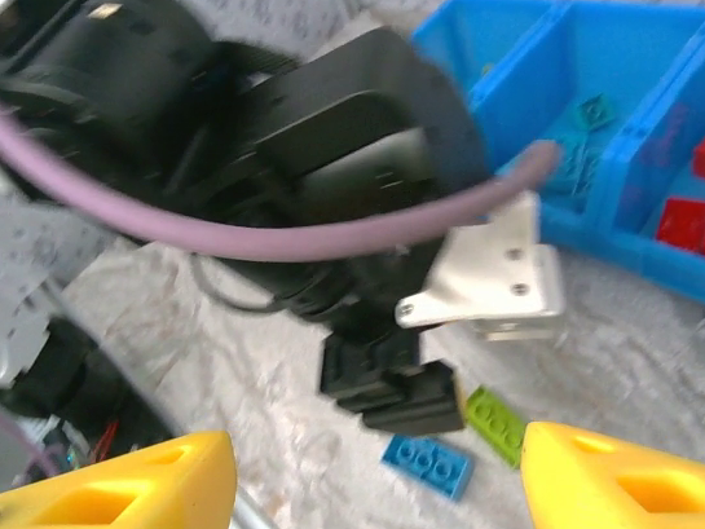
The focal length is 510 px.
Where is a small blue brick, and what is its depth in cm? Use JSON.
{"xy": [428, 461], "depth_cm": 38.8}
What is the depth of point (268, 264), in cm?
20.6
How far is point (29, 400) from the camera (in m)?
0.445
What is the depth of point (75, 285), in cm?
72.1
